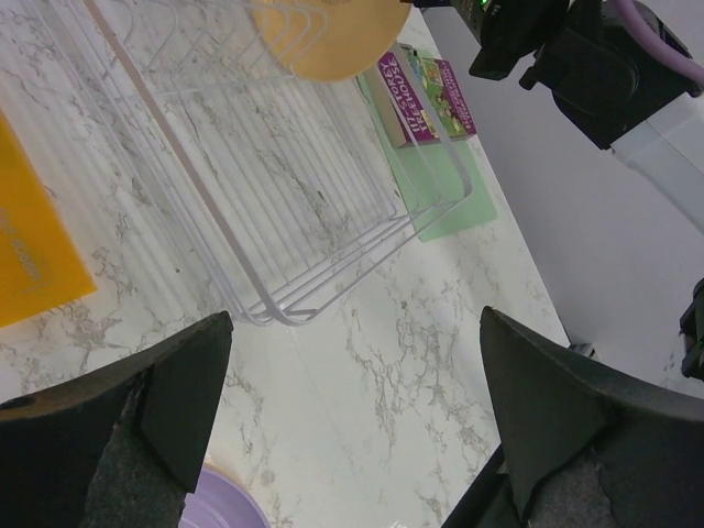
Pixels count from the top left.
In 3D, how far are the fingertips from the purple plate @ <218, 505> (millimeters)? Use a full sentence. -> The gap from the gripper tips to the purple plate @ <218, 505> is around 250 mm.
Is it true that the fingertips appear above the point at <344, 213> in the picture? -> No.
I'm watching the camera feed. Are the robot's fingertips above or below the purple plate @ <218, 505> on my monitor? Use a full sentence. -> In the camera image, the robot's fingertips are above the purple plate @ <218, 505>.
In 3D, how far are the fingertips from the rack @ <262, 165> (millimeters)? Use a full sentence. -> The gap from the gripper tips to the rack @ <262, 165> is around 334 mm.
